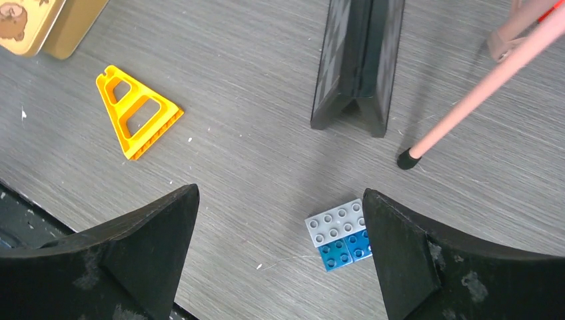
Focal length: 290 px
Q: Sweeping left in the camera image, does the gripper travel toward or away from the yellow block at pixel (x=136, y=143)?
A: toward
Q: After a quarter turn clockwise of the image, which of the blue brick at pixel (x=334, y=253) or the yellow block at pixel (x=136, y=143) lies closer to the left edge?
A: the blue brick
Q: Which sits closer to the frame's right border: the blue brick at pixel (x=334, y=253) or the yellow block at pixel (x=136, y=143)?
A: the blue brick
